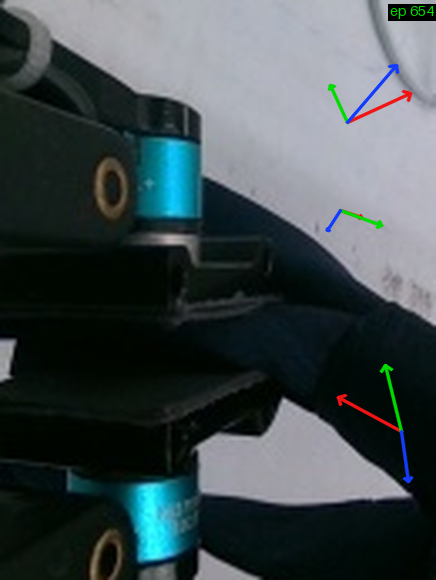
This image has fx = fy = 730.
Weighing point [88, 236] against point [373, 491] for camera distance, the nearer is point [88, 236].
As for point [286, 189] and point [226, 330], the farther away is point [286, 189].
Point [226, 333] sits 0.093 metres from the camera.
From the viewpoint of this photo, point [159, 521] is 0.081 metres away.
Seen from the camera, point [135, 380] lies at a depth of 0.089 metres.
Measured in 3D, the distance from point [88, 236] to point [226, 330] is 0.029 metres.
